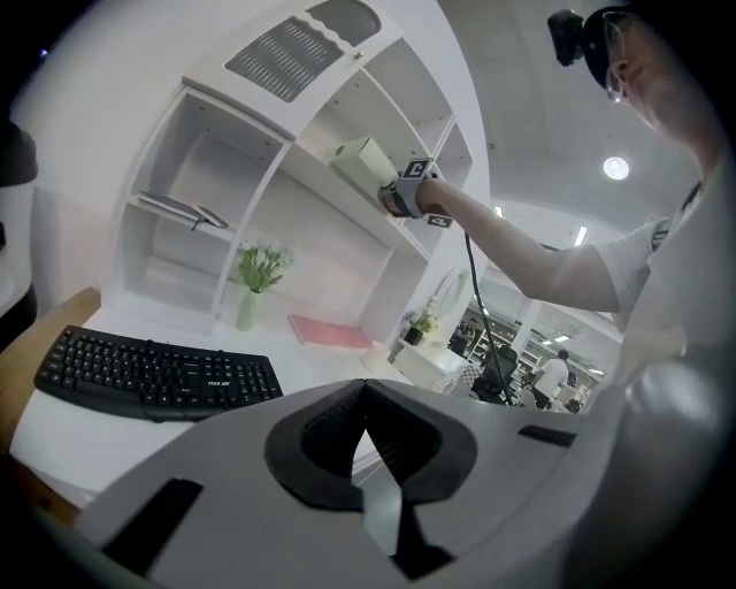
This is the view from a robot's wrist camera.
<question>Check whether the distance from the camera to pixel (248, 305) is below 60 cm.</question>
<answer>yes</answer>
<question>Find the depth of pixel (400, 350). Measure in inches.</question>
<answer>The camera is 52.9 in from pixel (400, 350).</answer>
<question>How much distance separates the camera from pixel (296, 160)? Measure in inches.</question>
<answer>14.7 in, roughly.</answer>
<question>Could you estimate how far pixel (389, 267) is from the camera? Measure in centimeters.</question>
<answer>I'd estimate 92.4 cm.</answer>
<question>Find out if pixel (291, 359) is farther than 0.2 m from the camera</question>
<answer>yes</answer>
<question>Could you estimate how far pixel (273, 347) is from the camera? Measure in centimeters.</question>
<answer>It's 45.7 cm away.</answer>
